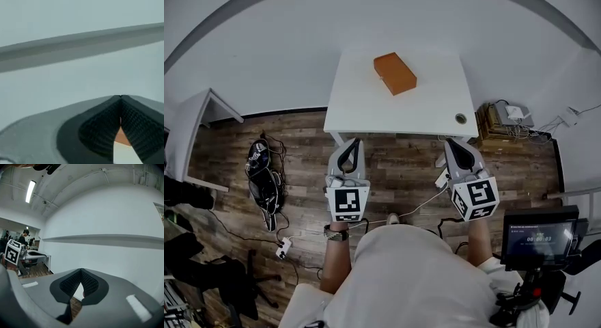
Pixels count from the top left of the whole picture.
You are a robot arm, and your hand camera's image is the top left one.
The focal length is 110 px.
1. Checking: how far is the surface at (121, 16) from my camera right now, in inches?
Depth: 27.8 inches.
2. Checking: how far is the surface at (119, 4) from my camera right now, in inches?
Depth: 27.6 inches.
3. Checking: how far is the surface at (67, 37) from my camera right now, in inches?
Depth: 30.9 inches.
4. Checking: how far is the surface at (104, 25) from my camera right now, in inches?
Depth: 28.1 inches.
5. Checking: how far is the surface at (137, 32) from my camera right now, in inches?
Depth: 34.0 inches.
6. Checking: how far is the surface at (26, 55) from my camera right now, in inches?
Depth: 35.4 inches.
